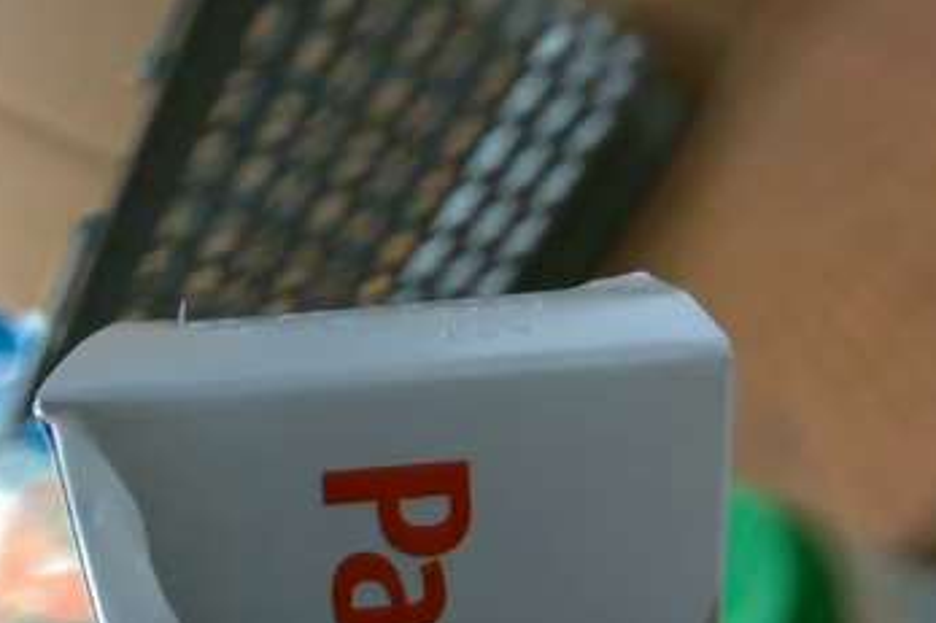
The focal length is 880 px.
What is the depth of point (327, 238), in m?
0.49
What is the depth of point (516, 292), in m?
0.53
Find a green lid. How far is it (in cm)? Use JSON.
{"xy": [780, 591], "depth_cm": 21.0}
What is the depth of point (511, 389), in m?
0.07
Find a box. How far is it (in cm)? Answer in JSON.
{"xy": [397, 489], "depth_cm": 6.7}
